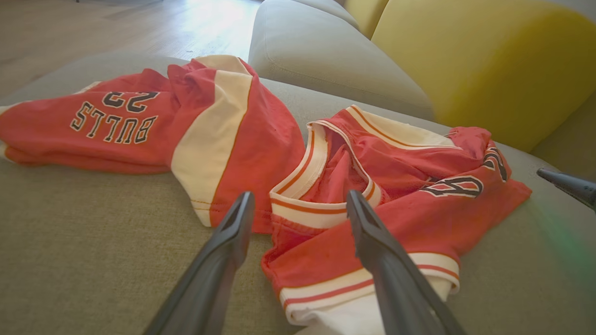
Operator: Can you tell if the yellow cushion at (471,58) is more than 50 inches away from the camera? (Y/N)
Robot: N
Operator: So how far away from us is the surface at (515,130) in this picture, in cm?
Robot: 66.9 centimeters
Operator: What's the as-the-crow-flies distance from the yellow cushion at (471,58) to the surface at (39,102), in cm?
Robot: 91.7 centimeters
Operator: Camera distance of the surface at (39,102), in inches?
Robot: 7.0 inches
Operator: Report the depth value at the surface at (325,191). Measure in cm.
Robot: 20.4 centimeters
